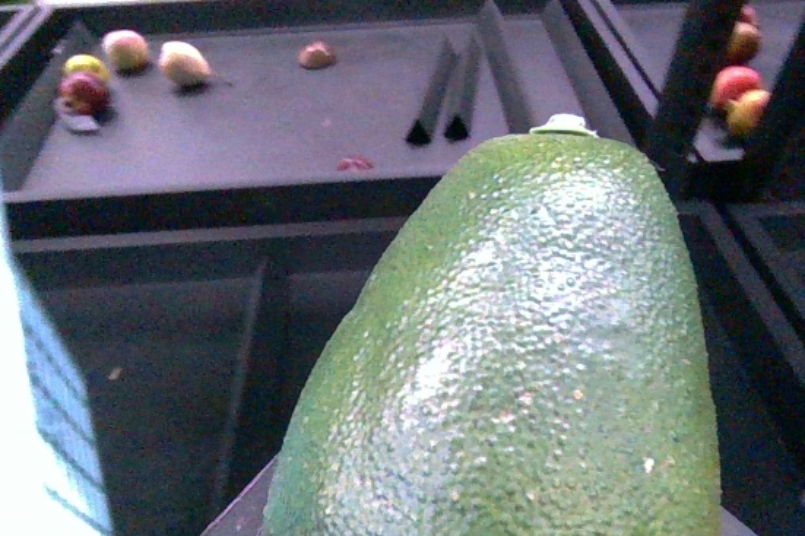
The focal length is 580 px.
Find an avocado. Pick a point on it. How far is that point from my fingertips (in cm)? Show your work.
Where the fingertips would meet: at (463, 460), depth ≈ 10.0 cm
Avocado: at (506, 411), depth ≈ 6.0 cm
Ahead = object depth - fingertip depth = 6.0 - 10.0 = -4.0 cm
Right of the fingertips ≈ 0.1 cm
Down from the fingertips ≈ -1.4 cm
Total distance = sqrt(ahead^2 + right^2 + down^2) = sqrt((-4.0)^2 + 0.1^2 + (-1.4)^2) = 4.2 cm
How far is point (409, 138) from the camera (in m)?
1.000
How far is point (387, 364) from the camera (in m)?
0.065
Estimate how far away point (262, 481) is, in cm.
7.8
